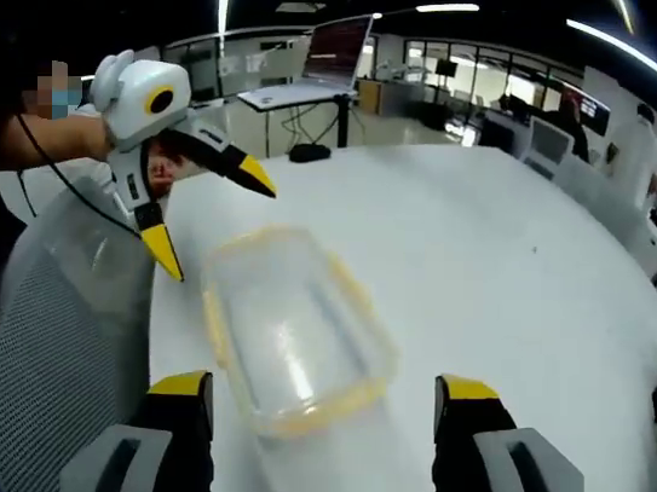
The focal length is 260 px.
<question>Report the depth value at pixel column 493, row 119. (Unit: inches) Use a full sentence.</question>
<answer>The z-distance from the camera to pixel column 493, row 119 is 129.3 in.</answer>
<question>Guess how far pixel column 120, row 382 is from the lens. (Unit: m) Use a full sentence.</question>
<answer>Pixel column 120, row 382 sits 0.172 m from the camera.</answer>
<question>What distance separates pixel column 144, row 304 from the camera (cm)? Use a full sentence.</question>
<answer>The distance from the camera to pixel column 144, row 304 is 27.5 cm.</answer>
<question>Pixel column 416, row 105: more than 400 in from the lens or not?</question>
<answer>no</answer>
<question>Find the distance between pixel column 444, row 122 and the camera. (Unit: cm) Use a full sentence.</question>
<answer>Seen from the camera, pixel column 444, row 122 lies at a depth of 418.2 cm.</answer>
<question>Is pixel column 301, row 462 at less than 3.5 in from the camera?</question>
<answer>no</answer>
